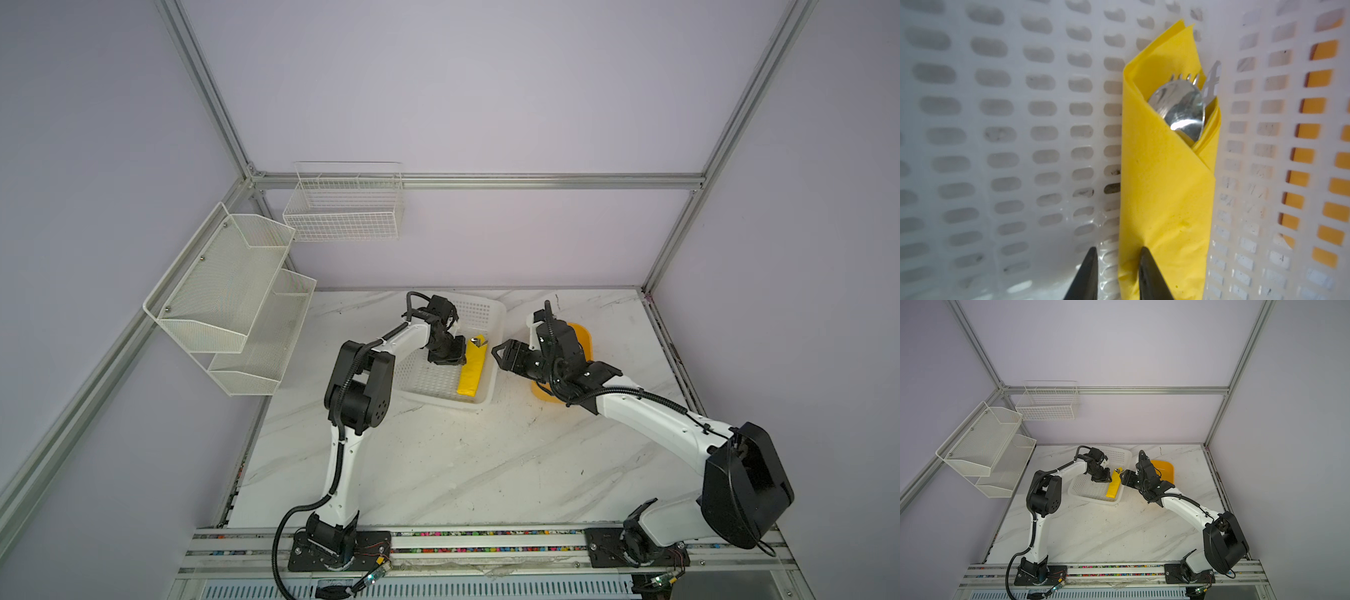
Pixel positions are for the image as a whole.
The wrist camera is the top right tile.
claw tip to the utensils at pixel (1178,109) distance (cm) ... 8
